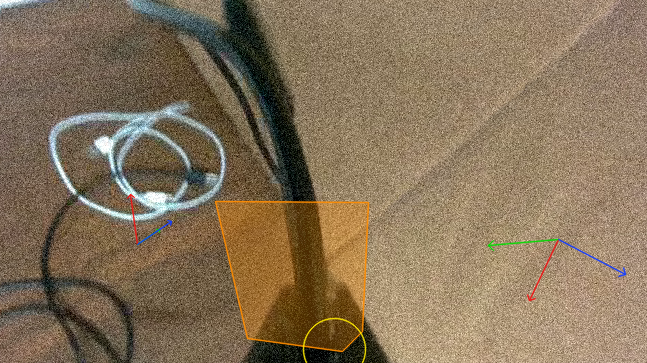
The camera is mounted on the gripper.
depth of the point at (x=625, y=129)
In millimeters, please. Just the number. 168
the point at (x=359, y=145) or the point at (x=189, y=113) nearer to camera point at (x=359, y=145)
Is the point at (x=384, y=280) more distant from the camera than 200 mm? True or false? true
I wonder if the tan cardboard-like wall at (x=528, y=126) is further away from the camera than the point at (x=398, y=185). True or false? false
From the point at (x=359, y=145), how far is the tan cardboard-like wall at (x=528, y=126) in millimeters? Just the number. 130
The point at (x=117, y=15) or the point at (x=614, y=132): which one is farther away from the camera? point at (x=117, y=15)
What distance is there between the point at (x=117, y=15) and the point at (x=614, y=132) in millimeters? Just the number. 512
